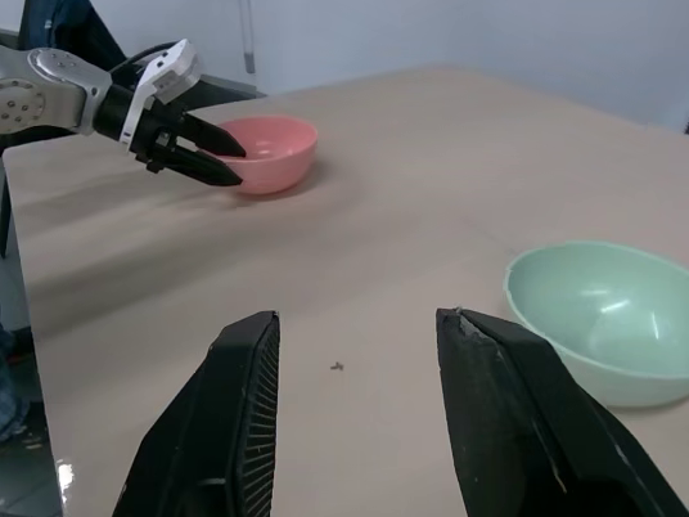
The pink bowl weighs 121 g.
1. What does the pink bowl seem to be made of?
Probably plastic
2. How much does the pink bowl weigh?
121 g
3. The spot at pixel (x=239, y=169) or the spot at pixel (x=671, y=274): which one is farther away from the camera?
spot at pixel (x=239, y=169)
4. Depth to the pale mint-green plastic bowl at (x=608, y=315), please. Measure in cm. Leave out the unit.
37.2
5. Quick one: depth of the spot at pixel (x=519, y=371)? Measure in cm. Leave out the unit.
6.9
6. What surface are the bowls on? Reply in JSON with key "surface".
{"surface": "beige tabletop"}
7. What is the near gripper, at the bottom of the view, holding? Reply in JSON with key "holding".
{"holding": null}
